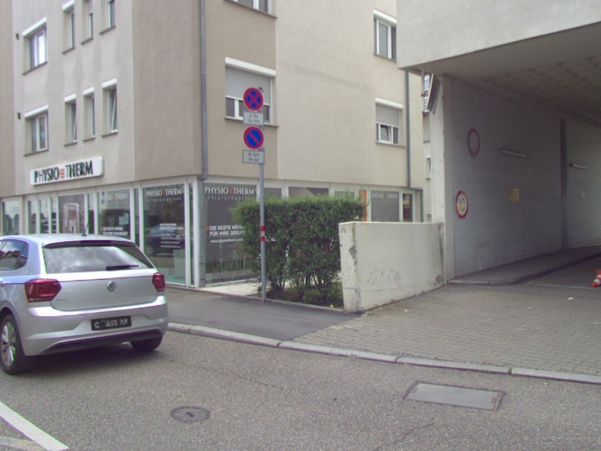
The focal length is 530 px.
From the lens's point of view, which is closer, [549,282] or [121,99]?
[549,282]

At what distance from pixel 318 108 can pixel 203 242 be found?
5.24 meters

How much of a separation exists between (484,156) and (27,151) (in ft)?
50.4

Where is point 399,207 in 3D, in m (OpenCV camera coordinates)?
(3.39, -0.62, 18.18)

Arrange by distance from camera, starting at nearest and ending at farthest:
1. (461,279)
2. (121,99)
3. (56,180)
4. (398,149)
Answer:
(461,279) → (121,99) → (56,180) → (398,149)

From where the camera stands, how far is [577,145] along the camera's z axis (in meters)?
16.3

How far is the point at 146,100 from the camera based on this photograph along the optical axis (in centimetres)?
1315

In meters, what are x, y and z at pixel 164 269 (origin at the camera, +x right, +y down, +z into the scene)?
(-1.36, 0.43, 5.36)

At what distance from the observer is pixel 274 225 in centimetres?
970

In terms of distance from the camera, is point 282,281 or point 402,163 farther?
point 402,163

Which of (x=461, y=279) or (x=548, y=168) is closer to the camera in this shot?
(x=461, y=279)

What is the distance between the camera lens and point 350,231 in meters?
8.25

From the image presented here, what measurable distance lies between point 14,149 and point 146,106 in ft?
29.4

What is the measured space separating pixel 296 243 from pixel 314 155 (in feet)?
20.1

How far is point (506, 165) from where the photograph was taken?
12286 millimetres

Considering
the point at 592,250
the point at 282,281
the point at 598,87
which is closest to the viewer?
the point at 282,281

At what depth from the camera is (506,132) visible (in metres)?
12.3

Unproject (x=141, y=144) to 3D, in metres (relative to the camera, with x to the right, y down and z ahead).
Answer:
(-3.97, -1.96, 13.32)

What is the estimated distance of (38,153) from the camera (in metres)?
17.8

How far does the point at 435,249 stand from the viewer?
10.0 meters

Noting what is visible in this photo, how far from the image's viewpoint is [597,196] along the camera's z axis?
58.5 ft

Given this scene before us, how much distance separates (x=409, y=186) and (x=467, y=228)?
24.3 feet

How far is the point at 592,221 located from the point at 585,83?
7.83m
